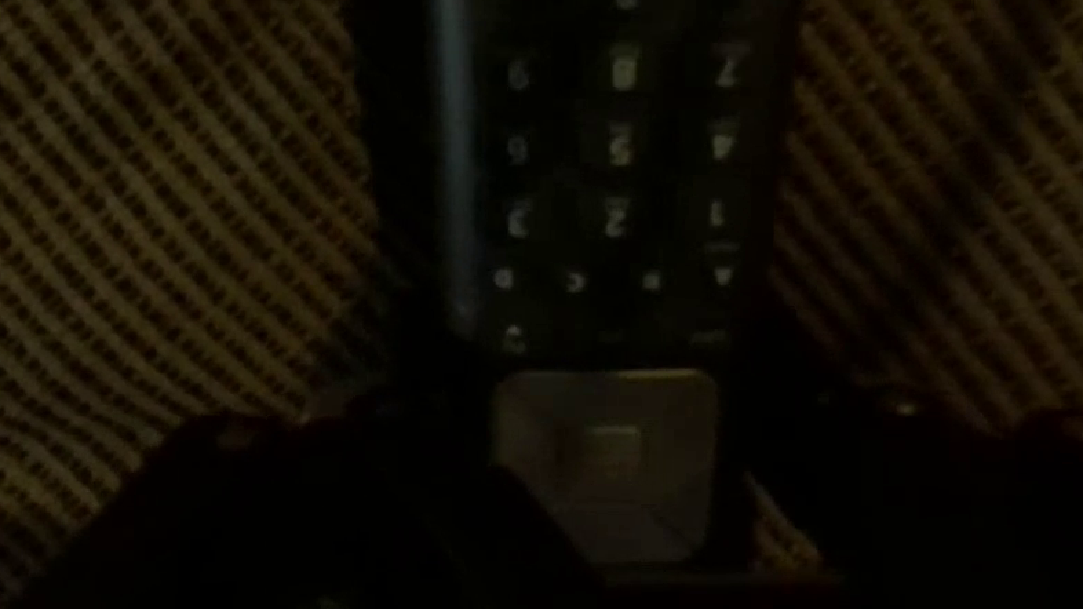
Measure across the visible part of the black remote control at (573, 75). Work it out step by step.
Physical span: about 4.4 cm
Edge pixels: (435, 81), (790, 67)
Span in the image = sqrt((790 - 435)^2 + (81 - 67)^2) = 355 px
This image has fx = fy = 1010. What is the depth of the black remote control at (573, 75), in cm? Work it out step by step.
Depth = focal length * physical span / span in the image = 1010 * 4.4 / 355 = 12.5 cm
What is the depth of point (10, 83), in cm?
15.6
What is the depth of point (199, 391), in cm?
16.7
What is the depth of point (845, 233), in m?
0.156
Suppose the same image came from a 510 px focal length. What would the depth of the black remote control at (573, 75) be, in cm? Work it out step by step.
Depth = focal length * physical span / span in the image = 510 * 4.4 / 355 = 6.3 cm
